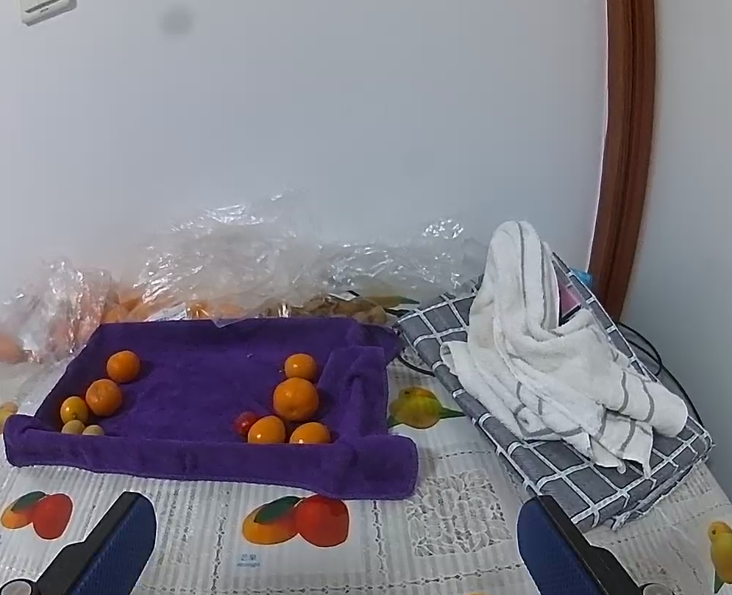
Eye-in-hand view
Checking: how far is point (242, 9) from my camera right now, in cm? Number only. 48.2
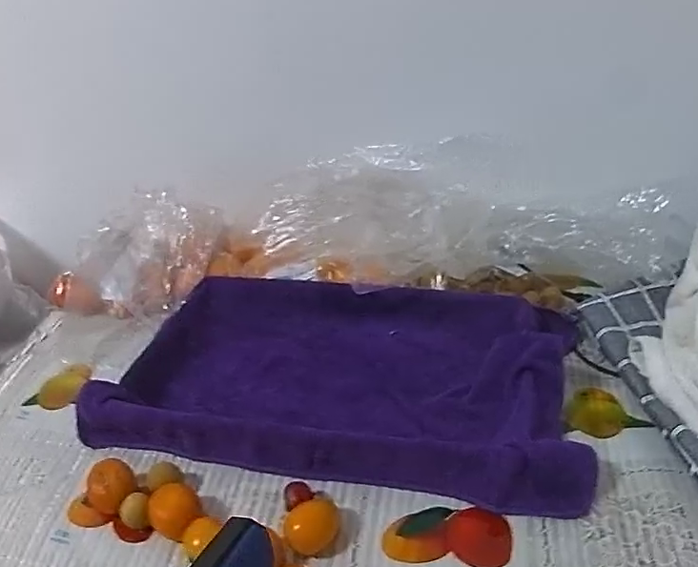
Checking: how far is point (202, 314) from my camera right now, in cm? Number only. 58.0
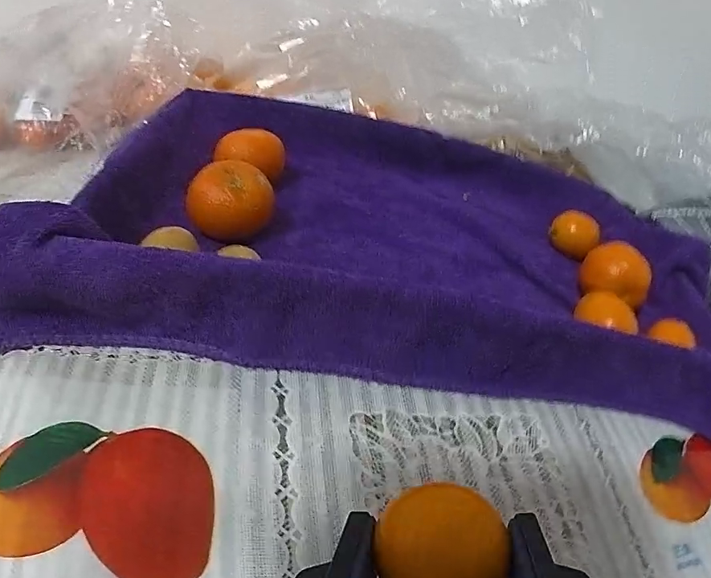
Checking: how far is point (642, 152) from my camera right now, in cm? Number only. 35.4
